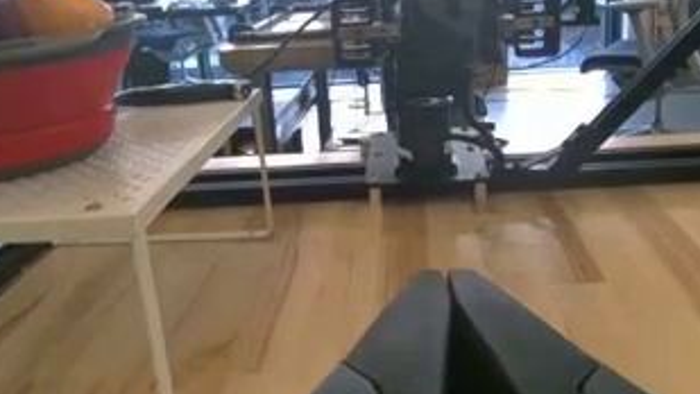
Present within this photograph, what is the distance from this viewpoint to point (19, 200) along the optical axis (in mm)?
391

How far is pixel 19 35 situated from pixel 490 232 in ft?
1.342

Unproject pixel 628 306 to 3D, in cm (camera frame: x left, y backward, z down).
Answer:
(-19.5, -50.6, 7.7)

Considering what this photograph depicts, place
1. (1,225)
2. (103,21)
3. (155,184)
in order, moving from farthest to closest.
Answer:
(103,21), (155,184), (1,225)

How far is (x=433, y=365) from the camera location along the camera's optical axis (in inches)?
2.88

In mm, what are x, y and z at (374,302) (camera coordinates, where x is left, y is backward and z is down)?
(-19, -547, 78)

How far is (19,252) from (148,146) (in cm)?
25.9

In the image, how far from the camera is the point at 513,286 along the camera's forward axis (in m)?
0.551

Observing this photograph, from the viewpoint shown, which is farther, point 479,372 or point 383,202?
point 383,202

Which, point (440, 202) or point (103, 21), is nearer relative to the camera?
point (103, 21)

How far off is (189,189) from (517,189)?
0.346 meters

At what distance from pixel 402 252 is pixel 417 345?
0.549 meters

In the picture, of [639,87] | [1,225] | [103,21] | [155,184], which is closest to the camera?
[1,225]

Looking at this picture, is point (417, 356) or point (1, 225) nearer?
point (417, 356)

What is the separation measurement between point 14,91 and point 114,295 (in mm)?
231

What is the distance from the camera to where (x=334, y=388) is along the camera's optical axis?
0.069 metres

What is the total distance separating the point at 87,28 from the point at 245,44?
1719mm

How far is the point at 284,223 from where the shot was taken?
72.1 cm

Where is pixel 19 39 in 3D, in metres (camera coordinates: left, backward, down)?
(0.176, -0.397, -0.084)

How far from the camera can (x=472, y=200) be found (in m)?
0.734

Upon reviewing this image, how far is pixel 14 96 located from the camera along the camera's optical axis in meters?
0.406

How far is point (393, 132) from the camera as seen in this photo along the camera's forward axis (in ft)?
2.481

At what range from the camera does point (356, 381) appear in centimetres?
7.0
